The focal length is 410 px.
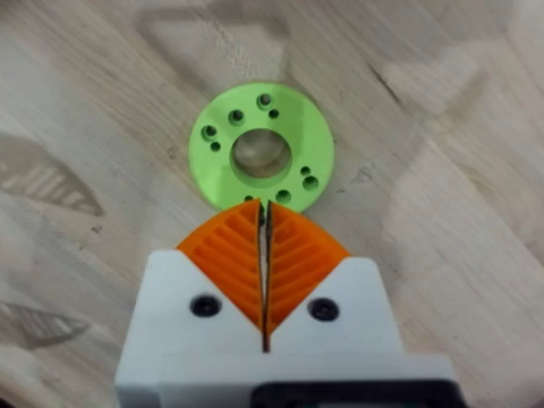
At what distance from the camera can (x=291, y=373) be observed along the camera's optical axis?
95 millimetres

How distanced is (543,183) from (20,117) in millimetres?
347

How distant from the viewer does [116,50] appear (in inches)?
9.77

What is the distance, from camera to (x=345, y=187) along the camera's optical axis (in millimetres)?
283

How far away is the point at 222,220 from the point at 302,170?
11.0 cm

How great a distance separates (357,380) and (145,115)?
21.9 cm

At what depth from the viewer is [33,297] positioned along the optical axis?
316 millimetres

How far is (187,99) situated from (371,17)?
0.394 feet

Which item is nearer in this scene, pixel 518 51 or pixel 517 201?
pixel 518 51

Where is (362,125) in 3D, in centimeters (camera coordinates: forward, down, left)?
(26.7, -5.0, -5.7)

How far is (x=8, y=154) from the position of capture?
0.895 ft

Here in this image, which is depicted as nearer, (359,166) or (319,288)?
(319,288)

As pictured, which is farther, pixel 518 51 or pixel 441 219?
pixel 441 219

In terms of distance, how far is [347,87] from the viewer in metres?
0.258

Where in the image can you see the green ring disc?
(262,154)

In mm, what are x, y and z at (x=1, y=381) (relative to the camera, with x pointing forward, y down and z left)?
(349, 153, 233)

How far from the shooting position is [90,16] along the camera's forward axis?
0.790ft

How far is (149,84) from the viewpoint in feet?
0.840
